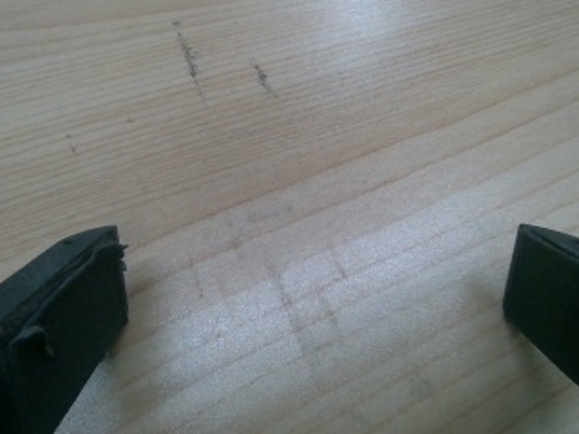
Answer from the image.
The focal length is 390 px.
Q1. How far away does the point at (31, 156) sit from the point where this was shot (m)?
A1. 0.117 m.

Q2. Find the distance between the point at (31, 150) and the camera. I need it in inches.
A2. 4.6 in.

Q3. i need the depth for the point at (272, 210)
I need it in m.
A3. 0.110 m.

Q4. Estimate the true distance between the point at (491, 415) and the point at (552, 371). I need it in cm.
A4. 1.9 cm.

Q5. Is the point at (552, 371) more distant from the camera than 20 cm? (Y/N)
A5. N.

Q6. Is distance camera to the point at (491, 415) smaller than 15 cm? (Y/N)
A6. Y.

